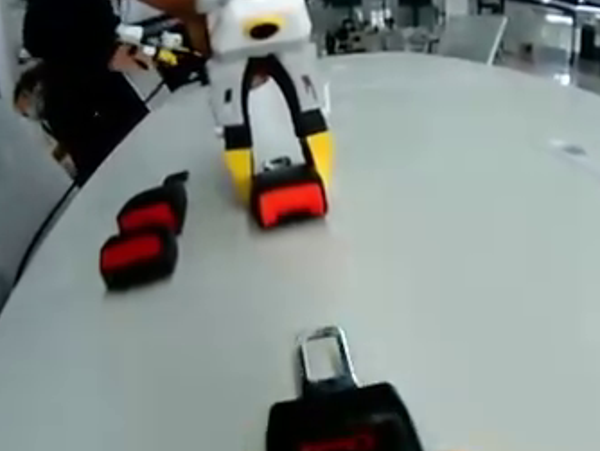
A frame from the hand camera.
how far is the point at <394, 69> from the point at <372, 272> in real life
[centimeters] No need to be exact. 99 centimeters
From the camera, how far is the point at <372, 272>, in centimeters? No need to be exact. 21 centimeters
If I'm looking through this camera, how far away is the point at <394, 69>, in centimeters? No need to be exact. 104 centimeters
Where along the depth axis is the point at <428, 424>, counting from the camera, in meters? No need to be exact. 0.12 meters
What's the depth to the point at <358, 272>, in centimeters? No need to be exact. 21 centimeters
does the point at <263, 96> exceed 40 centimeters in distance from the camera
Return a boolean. true
